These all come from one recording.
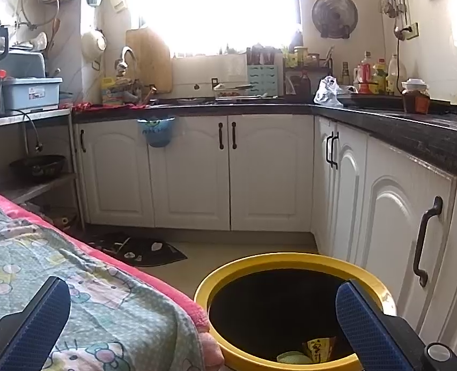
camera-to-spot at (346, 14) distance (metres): 1.79
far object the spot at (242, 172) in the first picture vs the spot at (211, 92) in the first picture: spot at (211, 92) in the first picture
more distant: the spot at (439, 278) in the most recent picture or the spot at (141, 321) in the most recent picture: spot at (439, 278) in the most recent picture
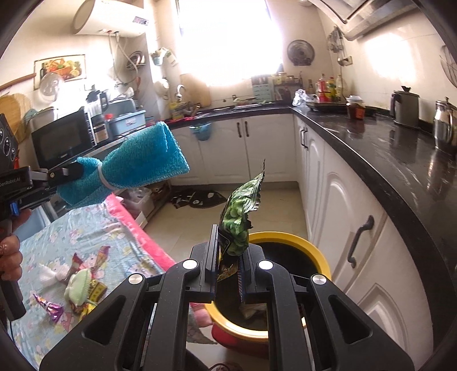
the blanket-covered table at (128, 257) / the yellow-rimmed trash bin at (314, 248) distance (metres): 0.44
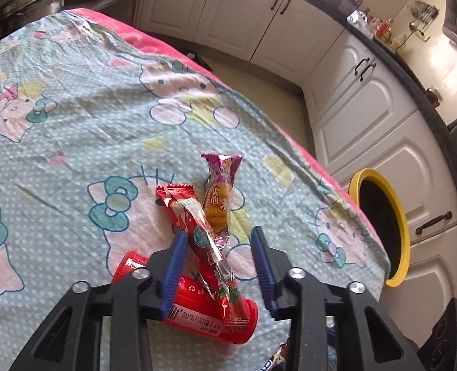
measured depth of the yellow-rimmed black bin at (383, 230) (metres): 0.43
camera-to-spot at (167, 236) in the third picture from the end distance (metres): 1.76
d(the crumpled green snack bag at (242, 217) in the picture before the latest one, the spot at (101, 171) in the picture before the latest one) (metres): 0.15
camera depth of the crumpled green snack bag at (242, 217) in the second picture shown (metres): 0.09
